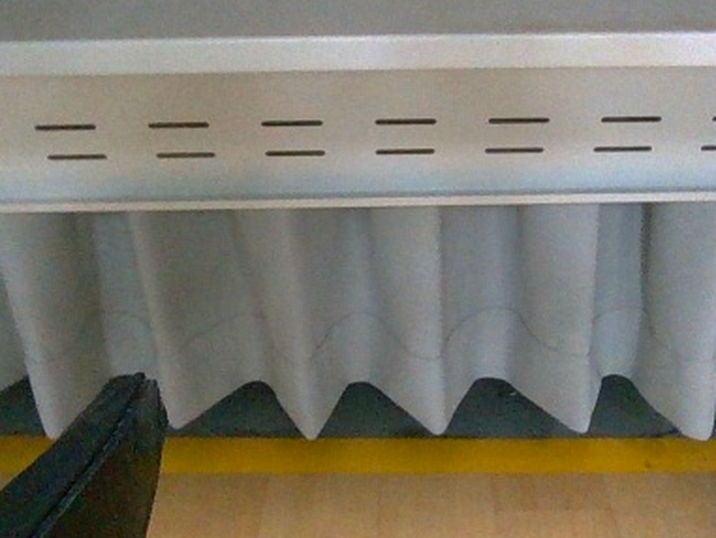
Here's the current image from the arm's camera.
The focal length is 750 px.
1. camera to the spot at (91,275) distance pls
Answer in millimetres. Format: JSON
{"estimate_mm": 714}
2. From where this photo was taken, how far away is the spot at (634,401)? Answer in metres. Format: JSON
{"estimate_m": 0.810}
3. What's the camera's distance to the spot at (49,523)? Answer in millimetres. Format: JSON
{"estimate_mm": 74}
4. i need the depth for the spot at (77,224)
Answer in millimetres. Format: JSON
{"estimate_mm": 693}
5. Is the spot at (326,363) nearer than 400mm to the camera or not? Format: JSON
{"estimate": false}
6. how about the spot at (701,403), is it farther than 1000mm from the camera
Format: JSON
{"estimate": false}
